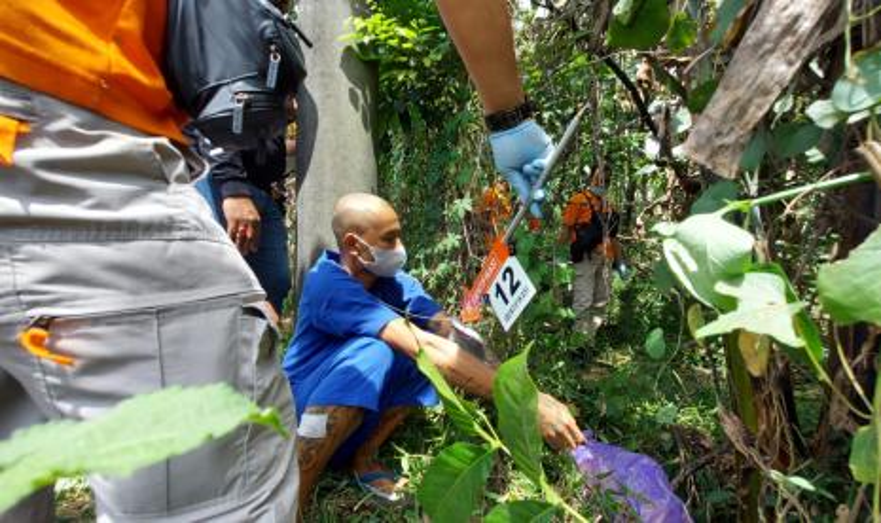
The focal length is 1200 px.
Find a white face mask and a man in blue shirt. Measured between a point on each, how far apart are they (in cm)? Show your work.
White face mask: pixel (385, 260), depth ≈ 345.8 cm
Man in blue shirt: pixel (376, 353), depth ≈ 327.8 cm
Gap in the image plane ≈ 25.5 cm
Depth gap = 345.8 - 327.8 = 18.0 cm
Straight-line distance = sqrt(gap in the image plane^2 + depth gap^2) = sqrt(25.5^2 + 18.0^2) = 31.2 cm
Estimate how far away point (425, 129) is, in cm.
391.1
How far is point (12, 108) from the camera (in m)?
2.06
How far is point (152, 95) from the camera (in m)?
2.19
